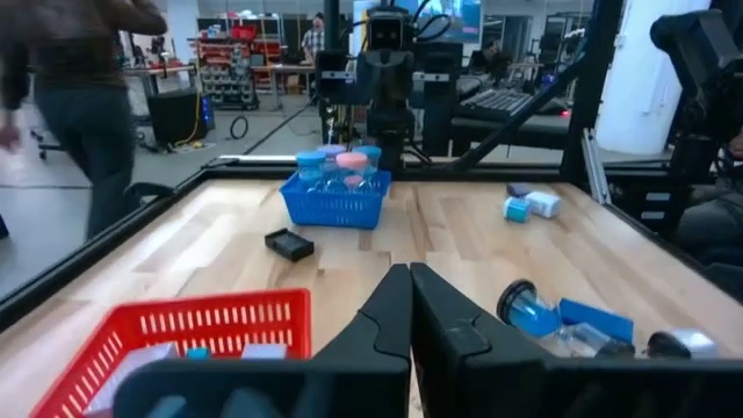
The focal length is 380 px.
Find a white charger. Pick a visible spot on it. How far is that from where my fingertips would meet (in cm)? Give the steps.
Where the fingertips would meet: at (409, 278), depth: about 11.0 cm
White charger: at (542, 201), depth: about 58.4 cm
Ahead = object depth - fingertip depth = 58.4 - 11.0 = 47.4 cm
Right of the fingertips: about 25.2 cm
Down from the fingertips: about -3.6 cm
Straight-line distance = sqrt(ahead^2 + right^2 + down^2) = sqrt(47.4^2 + 25.2^2 + (-3.6)^2) = 53.8 cm
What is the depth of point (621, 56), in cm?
338.6
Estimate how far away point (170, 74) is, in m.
4.34
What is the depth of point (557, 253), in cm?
48.4
